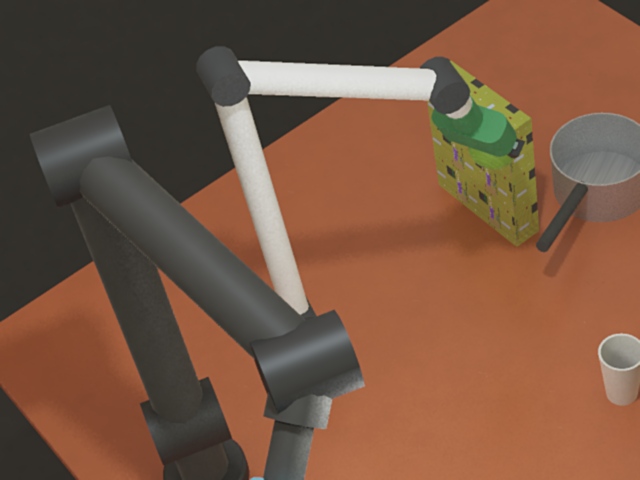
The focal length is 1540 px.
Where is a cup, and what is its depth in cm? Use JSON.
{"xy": [620, 367], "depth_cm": 237.2}
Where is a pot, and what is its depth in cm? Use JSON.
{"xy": [594, 171], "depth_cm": 268.3}
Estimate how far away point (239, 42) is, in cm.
433.0
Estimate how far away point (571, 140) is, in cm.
267.5
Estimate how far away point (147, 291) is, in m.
2.073
